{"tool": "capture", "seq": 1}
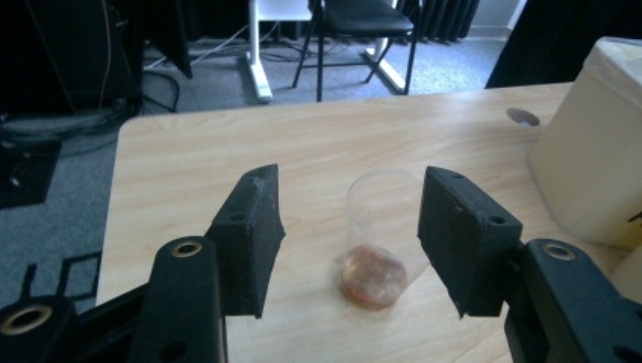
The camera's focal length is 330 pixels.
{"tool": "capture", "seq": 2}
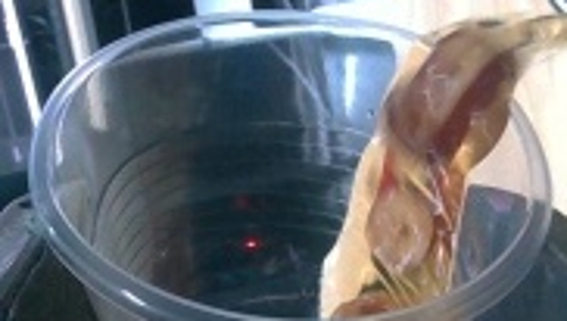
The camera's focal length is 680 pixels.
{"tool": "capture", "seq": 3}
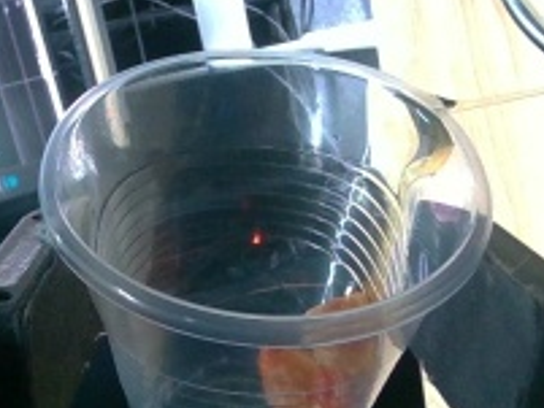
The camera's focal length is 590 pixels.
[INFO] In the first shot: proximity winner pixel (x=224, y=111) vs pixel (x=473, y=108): Pixel (x=224, y=111)
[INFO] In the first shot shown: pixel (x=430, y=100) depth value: 502 mm
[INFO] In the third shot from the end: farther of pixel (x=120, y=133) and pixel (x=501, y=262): Pixel (x=120, y=133)
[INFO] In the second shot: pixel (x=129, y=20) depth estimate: 1977 mm
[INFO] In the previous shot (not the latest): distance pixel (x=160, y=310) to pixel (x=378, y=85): 64 mm
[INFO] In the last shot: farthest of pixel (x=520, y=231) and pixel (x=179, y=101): Pixel (x=520, y=231)
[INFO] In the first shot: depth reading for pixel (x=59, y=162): 1163 mm
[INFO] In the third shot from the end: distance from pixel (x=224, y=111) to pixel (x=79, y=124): 1166 mm
